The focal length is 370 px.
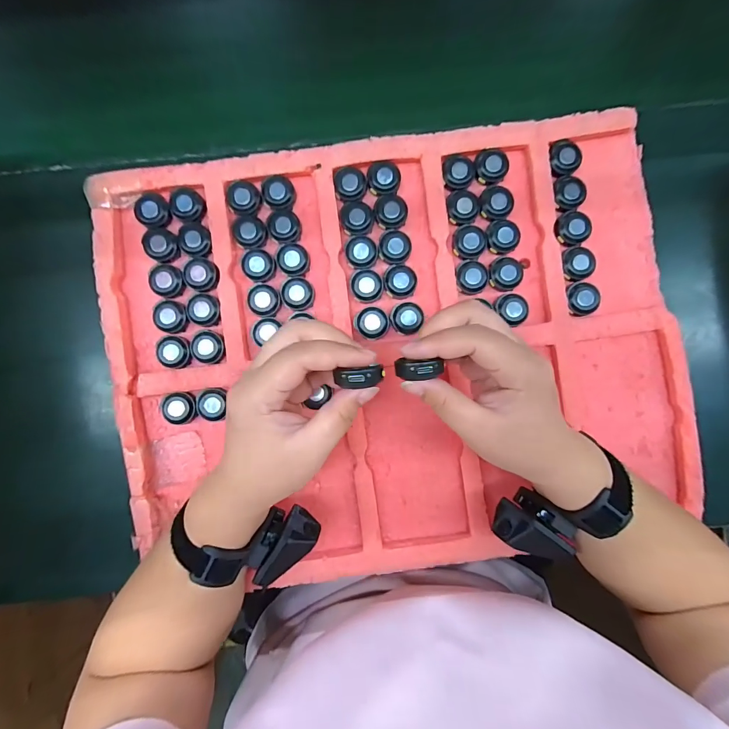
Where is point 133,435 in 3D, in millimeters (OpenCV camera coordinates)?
(-203, 62, 324)

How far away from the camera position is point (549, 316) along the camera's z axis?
1.097ft

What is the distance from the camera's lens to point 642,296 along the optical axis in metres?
0.337

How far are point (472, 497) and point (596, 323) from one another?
0.631 feet

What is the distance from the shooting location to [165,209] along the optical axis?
1.080 ft

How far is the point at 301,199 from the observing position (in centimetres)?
33.9

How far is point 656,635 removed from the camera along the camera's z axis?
289 millimetres

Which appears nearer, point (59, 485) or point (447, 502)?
point (447, 502)

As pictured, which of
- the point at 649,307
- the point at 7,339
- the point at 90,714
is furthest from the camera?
the point at 7,339

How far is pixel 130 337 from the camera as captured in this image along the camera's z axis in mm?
335

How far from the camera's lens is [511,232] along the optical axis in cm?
33.0

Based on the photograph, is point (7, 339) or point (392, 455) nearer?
point (392, 455)

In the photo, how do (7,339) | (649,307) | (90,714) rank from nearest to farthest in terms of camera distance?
1. (90,714)
2. (649,307)
3. (7,339)

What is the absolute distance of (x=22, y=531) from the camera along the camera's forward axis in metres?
0.388

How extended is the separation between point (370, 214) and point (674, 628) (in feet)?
1.343

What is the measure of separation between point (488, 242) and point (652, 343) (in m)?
0.177

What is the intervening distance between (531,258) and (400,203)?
132 mm

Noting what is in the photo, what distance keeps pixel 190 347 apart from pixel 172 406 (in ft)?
0.175

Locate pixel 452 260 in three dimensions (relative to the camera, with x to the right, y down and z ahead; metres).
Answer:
(0.079, -0.093, 0.331)

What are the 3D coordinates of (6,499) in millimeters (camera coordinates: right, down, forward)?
(-368, 139, 378)

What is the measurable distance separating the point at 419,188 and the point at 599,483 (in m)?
0.280

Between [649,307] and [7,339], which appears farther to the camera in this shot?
[7,339]

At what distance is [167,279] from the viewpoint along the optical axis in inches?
12.93
